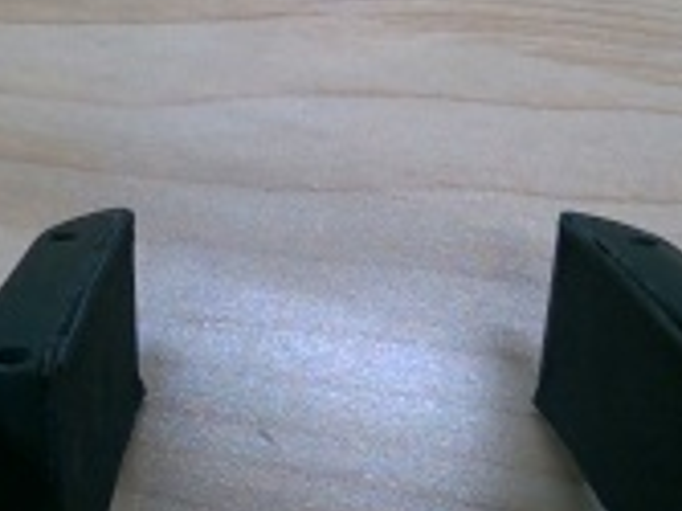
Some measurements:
**Question:** Guess how far pixel 630,353 is from the lens.
**Answer:** 7.9 cm

**Question:** For this image, determine the depth of pixel 271,508.
**Answer:** 10.3 cm

**Question:** For this image, determine the depth of pixel 626,104.
**Answer:** 13.6 cm

**Question:** Please determine how far apart pixel 271,508 and pixel 365,30 are.
**Answer:** 7.5 cm

**Question:** please estimate depth for pixel 492,75
**Answer:** 13.6 cm

**Question:** Find the distance between pixel 385,161 and the camera.
**Answer:** 12.7 cm

